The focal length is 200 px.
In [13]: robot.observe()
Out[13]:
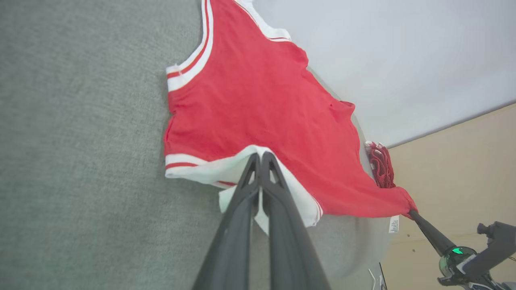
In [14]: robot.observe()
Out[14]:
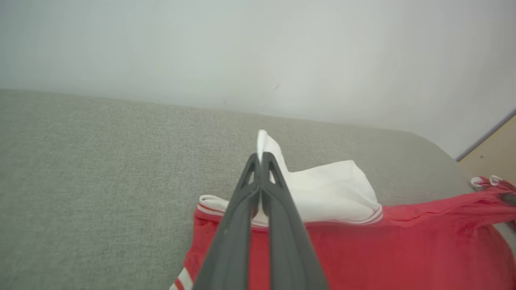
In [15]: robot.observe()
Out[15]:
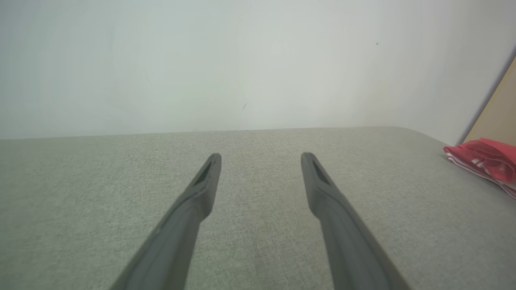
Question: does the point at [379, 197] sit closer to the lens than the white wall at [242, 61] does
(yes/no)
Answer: Yes.

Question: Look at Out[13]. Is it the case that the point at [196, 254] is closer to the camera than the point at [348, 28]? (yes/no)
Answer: Yes.

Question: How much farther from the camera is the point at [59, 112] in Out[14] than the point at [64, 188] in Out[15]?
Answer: 2.1 inches.

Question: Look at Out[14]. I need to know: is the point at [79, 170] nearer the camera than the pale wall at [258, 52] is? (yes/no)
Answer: Yes.

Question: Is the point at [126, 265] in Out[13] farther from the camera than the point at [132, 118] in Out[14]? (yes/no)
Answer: No.

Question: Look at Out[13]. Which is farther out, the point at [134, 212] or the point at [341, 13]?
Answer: The point at [341, 13].

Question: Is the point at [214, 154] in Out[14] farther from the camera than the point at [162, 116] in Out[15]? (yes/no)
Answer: No.

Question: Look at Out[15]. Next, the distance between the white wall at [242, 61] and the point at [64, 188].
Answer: Roughly 15.8 inches.

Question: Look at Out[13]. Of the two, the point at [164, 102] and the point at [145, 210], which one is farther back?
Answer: The point at [164, 102].

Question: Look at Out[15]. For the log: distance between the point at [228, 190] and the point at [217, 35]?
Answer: Roughly 14.3 inches.

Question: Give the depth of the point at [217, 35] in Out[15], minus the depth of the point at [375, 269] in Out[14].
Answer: 8.7 inches.

